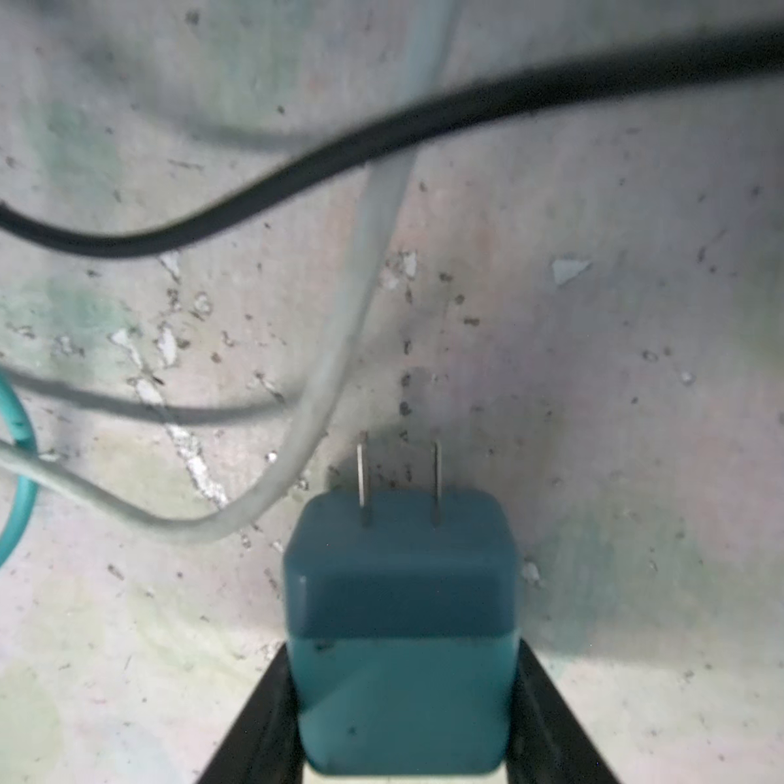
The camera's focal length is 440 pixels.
Operator: Specify the displacement of the fingertips to the blue charger block at (398, 573), resolved along the gripper's left-right, up-down and forward-back axes.
A: 0.0 inches to the right, 1.3 inches up, 0.4 inches back
B: 0.0 inches to the right, 1.3 inches down, 0.4 inches back
Robot: A
